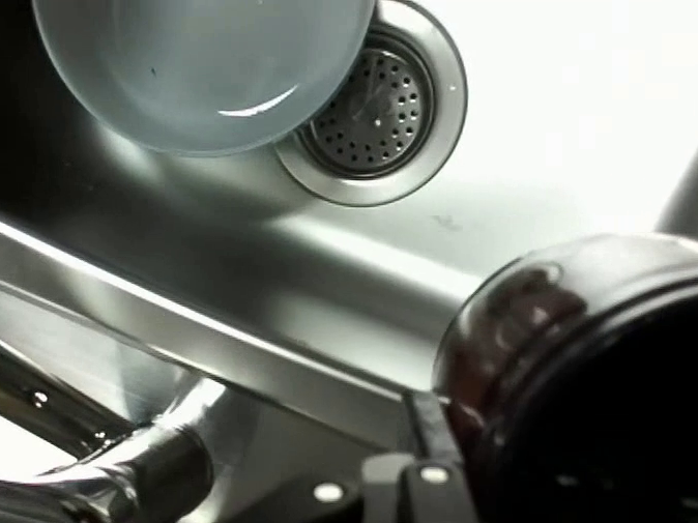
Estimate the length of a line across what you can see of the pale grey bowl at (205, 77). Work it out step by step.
Actual size ≈ 15.0 cm
Edge pixels: (62, 78), (346, 78)
Size in the image = 346 − 62 = 284 px
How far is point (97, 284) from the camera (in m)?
0.333
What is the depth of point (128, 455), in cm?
30.0
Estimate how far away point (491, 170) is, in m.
0.433
